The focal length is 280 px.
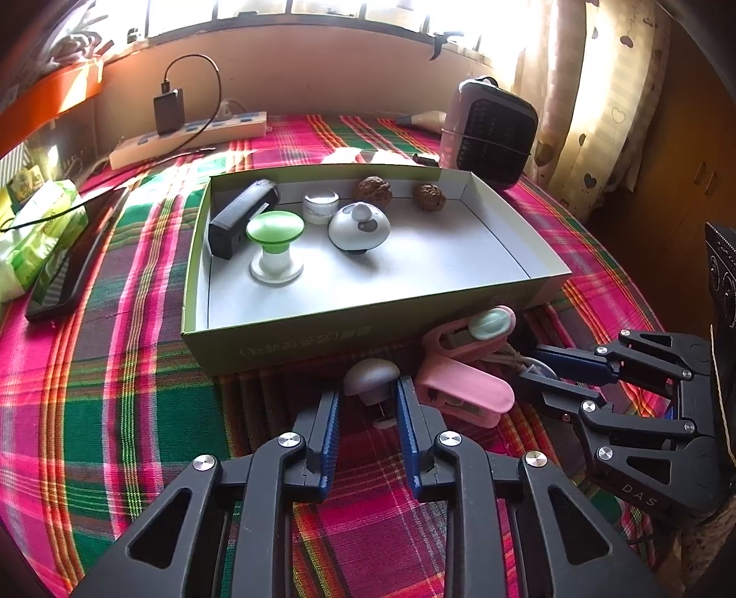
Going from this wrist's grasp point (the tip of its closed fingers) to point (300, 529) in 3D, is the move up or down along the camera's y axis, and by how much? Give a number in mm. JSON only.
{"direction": "down", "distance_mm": 52}

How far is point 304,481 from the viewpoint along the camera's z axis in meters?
0.07

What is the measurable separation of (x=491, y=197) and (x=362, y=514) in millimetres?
258

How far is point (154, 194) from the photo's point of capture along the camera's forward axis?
20.7 centimetres

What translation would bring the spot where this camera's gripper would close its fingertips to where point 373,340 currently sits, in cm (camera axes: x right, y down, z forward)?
(0.3, -2.1, 0.8)

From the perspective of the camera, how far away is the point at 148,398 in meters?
0.10

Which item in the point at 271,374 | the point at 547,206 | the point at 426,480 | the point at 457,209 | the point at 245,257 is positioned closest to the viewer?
the point at 426,480

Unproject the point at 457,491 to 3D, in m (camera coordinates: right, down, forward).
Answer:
(0.022, 0.044, 0.057)

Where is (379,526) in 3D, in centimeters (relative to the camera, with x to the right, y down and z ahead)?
(0.5, 8.8, 9.2)

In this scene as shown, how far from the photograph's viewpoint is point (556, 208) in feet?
1.16

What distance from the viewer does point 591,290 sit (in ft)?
0.74

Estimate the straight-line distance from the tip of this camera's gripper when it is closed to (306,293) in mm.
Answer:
64

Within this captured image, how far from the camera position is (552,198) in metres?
0.38

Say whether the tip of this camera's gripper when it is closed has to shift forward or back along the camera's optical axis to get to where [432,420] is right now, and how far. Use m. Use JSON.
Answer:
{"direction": "back", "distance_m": 0.042}

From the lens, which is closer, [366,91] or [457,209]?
[457,209]

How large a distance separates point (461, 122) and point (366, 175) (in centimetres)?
14.3

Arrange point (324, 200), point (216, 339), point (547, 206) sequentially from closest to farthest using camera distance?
point (216, 339) → point (324, 200) → point (547, 206)

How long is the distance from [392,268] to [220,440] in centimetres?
14.2

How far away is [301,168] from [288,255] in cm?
8.2

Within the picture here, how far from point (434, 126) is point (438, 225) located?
1.114 ft

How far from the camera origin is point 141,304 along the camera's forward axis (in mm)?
134

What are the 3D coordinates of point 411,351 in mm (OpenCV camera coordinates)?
(23, 21, 148)

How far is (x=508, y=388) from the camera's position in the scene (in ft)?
0.38

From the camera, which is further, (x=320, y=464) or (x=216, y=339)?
(x=216, y=339)

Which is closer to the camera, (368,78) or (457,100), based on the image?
(457,100)

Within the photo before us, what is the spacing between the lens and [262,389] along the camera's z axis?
0.399 ft

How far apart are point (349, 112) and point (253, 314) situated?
511 mm
